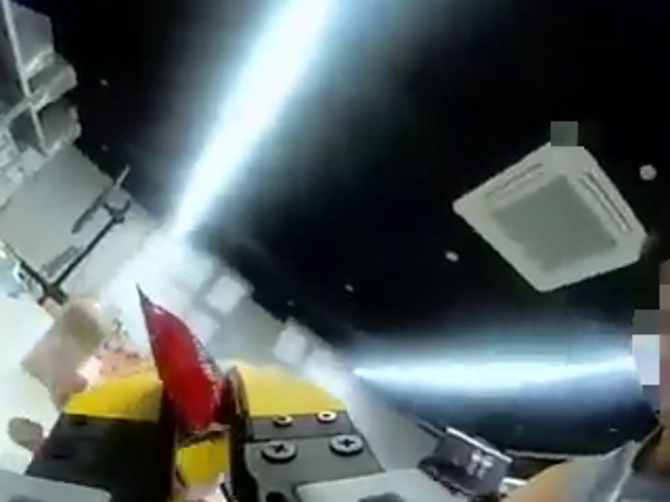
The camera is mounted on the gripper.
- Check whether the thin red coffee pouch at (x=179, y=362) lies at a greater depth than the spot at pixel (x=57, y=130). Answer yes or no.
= No.
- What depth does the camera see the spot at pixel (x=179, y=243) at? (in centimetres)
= 498.5
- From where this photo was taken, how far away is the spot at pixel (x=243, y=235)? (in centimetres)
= 448.1
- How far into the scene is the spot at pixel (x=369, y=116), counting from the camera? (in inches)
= 96.3
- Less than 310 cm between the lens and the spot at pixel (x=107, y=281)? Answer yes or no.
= No.
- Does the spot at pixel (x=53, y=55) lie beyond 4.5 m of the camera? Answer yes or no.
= No.
